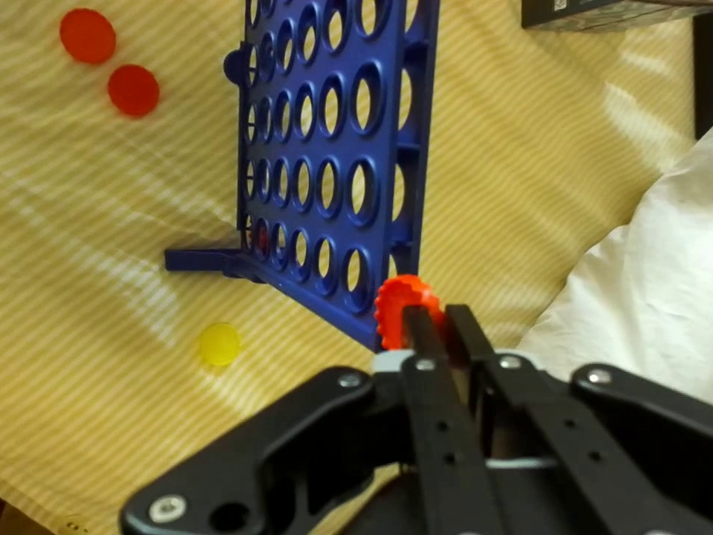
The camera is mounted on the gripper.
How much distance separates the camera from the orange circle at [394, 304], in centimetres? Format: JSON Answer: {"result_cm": 17.2}
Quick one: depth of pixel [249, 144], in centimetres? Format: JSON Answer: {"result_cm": 34.6}
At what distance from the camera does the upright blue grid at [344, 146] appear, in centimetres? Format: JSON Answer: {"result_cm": 21.9}
